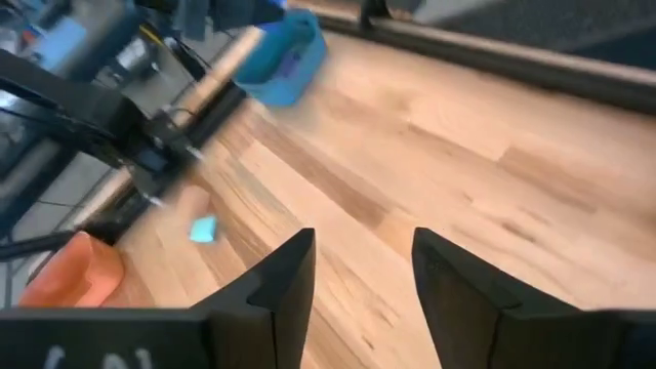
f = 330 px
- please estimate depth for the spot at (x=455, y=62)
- ~415 millimeters.
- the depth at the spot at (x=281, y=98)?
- ~517 millimeters.
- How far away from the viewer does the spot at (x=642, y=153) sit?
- ~277 millimeters.
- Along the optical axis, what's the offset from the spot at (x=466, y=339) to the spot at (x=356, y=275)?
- ~269 millimeters.
